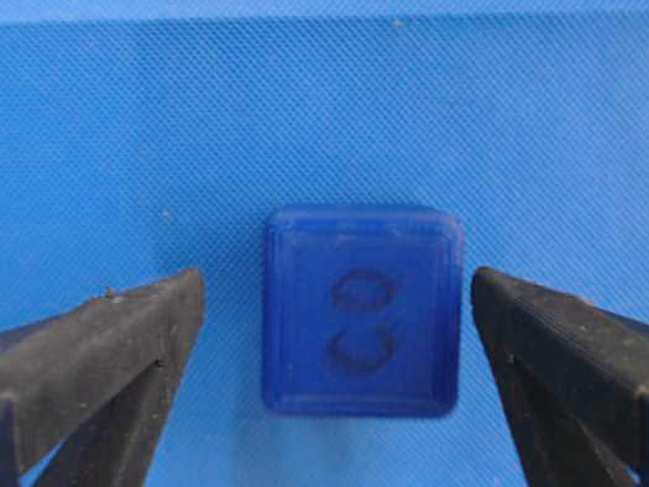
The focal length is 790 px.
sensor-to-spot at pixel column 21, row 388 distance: 9.5 centimeters.
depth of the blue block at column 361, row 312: 14.6 centimeters.
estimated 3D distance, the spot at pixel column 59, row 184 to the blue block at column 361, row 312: 8.4 centimeters.
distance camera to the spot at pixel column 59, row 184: 18.5 centimeters.
